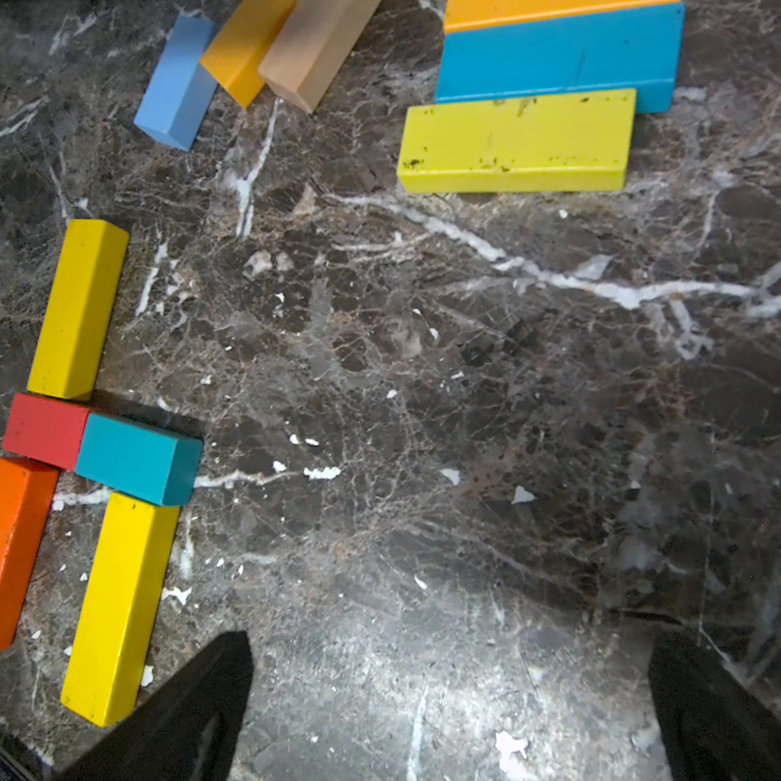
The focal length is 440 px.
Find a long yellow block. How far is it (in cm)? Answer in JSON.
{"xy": [95, 245], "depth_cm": 23.2}
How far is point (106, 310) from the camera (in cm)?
23.9
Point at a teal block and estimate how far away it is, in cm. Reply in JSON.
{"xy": [142, 459], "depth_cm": 20.2}
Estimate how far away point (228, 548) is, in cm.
19.9
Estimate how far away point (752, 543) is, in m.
0.138
